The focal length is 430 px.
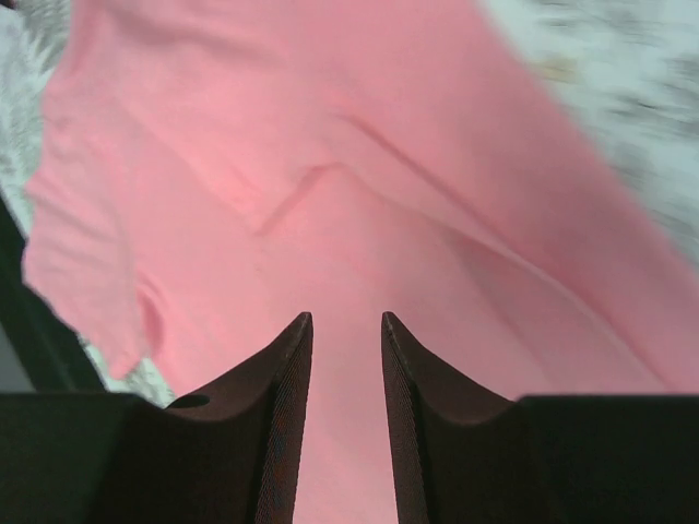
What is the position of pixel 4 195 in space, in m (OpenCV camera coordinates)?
(-0.340, -0.070, 0.418)

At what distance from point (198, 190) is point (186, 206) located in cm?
1.7

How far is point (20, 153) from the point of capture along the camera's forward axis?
0.393 m

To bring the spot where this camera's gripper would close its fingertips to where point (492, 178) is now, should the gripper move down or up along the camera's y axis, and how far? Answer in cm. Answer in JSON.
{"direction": "up", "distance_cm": 6.2}

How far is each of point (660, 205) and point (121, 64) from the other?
34.8 cm

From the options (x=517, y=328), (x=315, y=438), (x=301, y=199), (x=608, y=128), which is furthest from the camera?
(x=315, y=438)

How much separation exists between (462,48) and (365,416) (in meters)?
0.211

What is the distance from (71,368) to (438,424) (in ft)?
1.520

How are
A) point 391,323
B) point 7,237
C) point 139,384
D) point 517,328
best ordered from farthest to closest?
point 7,237, point 139,384, point 517,328, point 391,323

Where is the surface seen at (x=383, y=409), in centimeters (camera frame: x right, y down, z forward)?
(2.1, 8.6, 25.8)

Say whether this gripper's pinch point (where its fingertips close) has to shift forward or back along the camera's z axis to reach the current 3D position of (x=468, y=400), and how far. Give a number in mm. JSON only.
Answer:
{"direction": "back", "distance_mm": 73}

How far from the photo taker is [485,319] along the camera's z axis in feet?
0.723

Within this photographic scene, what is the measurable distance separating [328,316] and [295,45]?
0.524 ft

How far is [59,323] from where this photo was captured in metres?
0.412

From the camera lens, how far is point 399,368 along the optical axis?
9.6 centimetres

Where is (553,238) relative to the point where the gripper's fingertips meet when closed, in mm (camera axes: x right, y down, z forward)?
(96, -32, 49)

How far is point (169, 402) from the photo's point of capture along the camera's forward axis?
0.355m

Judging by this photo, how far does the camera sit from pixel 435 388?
3.28 inches

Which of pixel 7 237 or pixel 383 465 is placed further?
pixel 7 237

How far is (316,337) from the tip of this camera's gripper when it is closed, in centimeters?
12.7

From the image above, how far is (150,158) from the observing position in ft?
1.028

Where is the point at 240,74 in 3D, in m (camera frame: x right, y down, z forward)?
(-0.067, -0.118, 0.263)

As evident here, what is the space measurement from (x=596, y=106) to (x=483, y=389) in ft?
0.522

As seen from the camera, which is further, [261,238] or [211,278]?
[211,278]

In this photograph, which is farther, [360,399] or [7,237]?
[7,237]

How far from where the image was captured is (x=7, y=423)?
0.107ft

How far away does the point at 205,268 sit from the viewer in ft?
1.003
